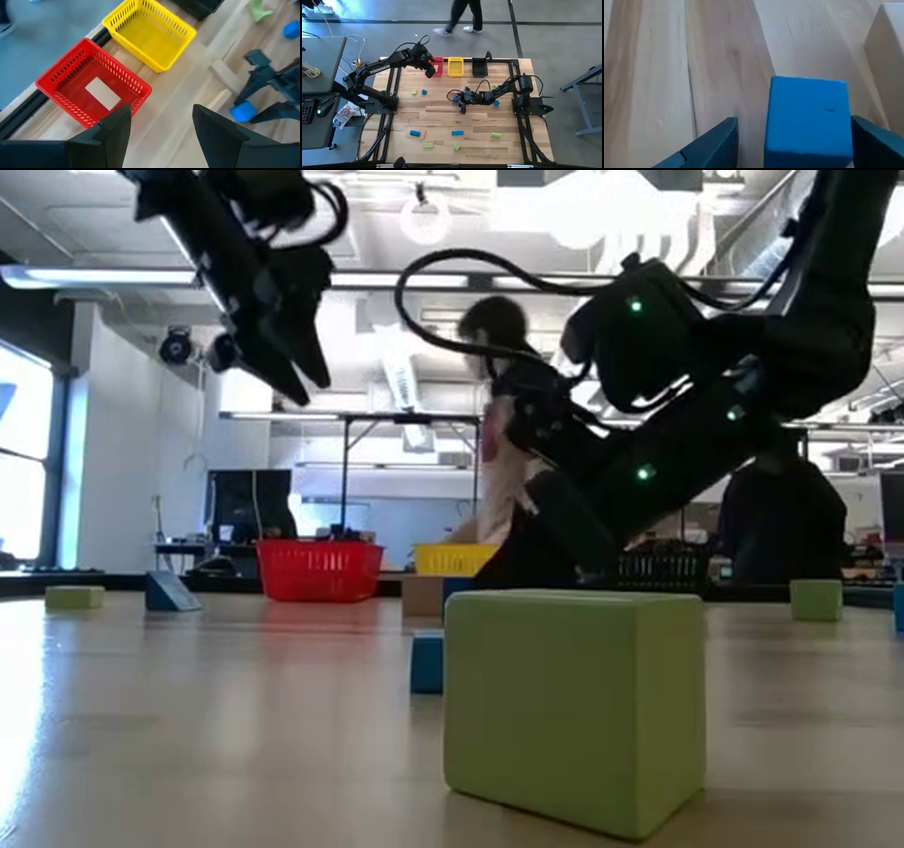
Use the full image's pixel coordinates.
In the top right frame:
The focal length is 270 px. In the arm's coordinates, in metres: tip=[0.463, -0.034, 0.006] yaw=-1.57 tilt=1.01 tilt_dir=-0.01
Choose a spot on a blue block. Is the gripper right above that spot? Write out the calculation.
Blue block: pixel (806, 127)
Going straight down, the gripper lands at: (796, 128)
Error right in the image ≈ 0.002 m
Error up in the image ≈ -0.008 m
Image right, in the arm's axes = (cos(yaw), sin(yaw)) = (cos(-1.57), sin(-1.57)) = (0.001, -1.000)
Image up, in the arm's axes = (-sin(yaw), cos(yaw)) = (1.000, 0.001)
Move = error right * image right + error up * image up = 0.002 * (0.001, -1.000) + (-0.008) * (1.000, 0.001) = (-0.008, -0.002) m
Target = tip + move = (0.463, -0.034) + (-0.008, -0.002) = (0.455, -0.036) m
Distance to move = sqrt((-0.008)^2 + (-0.002)^2) = 0.008 m
Lined up (within 0.02 m)? 0.008 < 0.02, so yes
